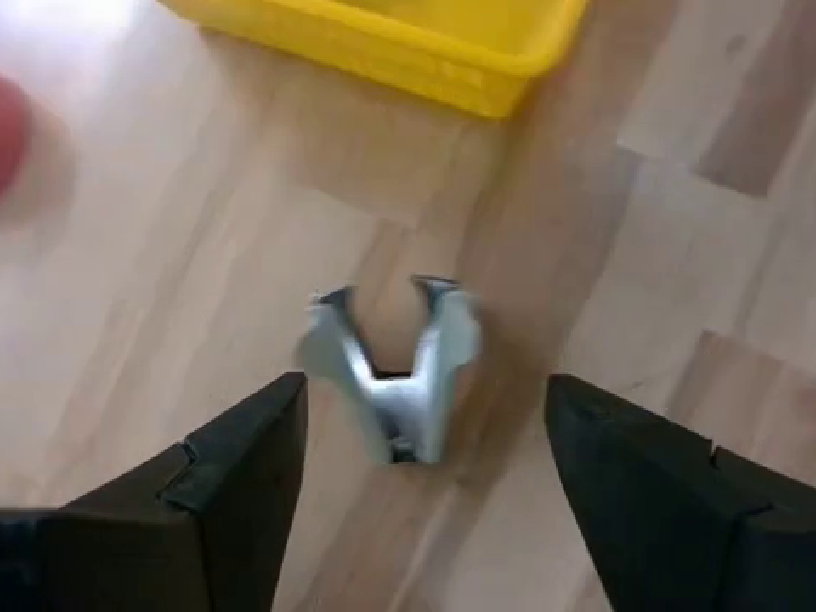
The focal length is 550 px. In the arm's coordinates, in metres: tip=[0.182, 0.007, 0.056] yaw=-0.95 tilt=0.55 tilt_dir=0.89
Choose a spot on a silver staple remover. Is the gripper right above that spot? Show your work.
Silver staple remover: pixel (410, 402)
Where the gripper would land: (441, 407)
Offset right in the image ~ -0.010 m
Offset up in the image ~ 0.002 m
Image right, in the arm's axes = (cos(yaw), sin(yaw)) = (cos(-0.95), sin(-0.95)) = (0.582, -0.813)
Image up, in the arm's axes = (-sin(yaw), cos(yaw)) = (0.813, 0.582)
Move = offset right * image right + offset up * image up = -0.010 * (0.582, -0.813) + 0.002 * (0.813, 0.582) = (-0.004, 0.009) m
Goal = tip + move = (0.182, 0.007) + (-0.004, 0.009) = (0.178, 0.016) m
Length of the move = sqrt((-0.004)**2 + 0.009**2) = 0.010 m
Lined up (within 0.02 m)? 0.010 < 0.02, so yes
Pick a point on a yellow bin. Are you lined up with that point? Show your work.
Yellow bin: pixel (390, 41)
Where the gripper would land: (441, 407)
Offset right in the image ~ -0.009 m
Offset up in the image ~ 0.091 m
Image right, in the arm's axes = (cos(yaw), sin(yaw)) = (cos(-0.95), sin(-0.95)) = (0.582, -0.813)
Image up, in the arm's axes = (-sin(yaw), cos(yaw)) = (0.813, 0.582)
Move = offset right * image right + offset up * image up = -0.009 * (0.582, -0.813) + 0.091 * (0.813, 0.582) = (0.069, 0.060) m
Goal = tip + move = (0.182, 0.007) + (0.069, 0.060) = (0.251, 0.067) m
Length of the move = sqrt(0.069**2 + 0.060**2) = 0.091 m
Lined up (within 0.02 m)? 0.091 >= 0.02, so no
